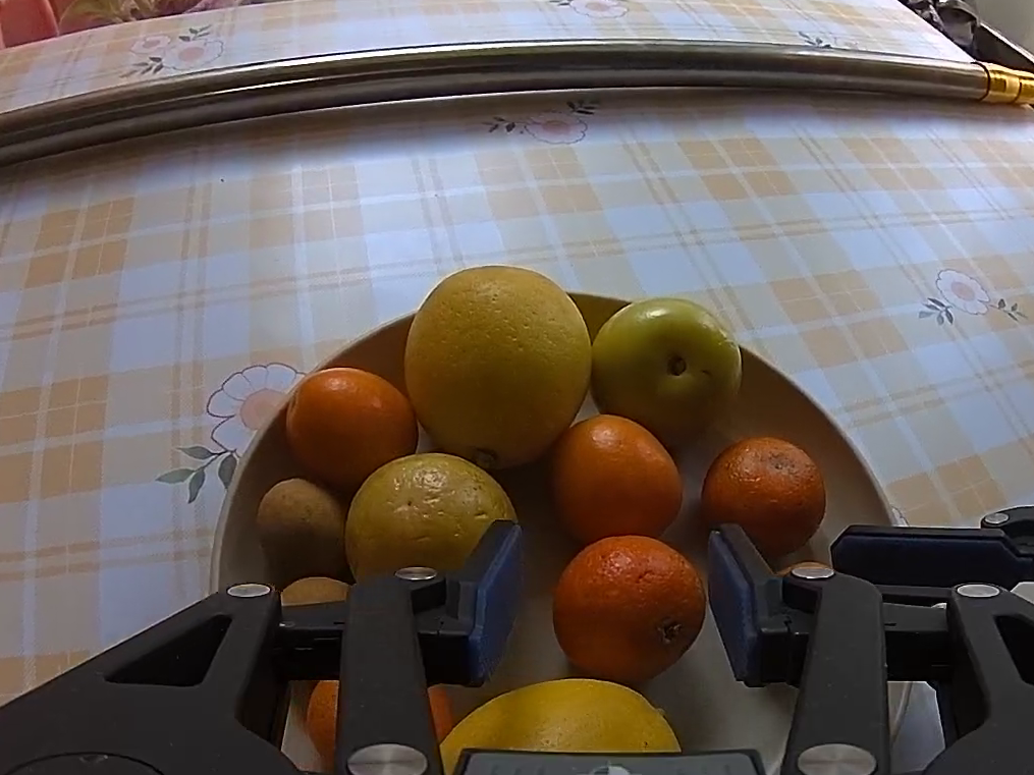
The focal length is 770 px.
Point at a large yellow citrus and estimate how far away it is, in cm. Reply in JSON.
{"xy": [498, 348], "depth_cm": 20.6}
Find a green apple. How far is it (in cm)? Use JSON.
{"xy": [667, 363], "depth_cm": 22.4}
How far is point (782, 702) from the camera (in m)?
0.201
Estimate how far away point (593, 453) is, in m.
0.208
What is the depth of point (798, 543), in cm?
21.7
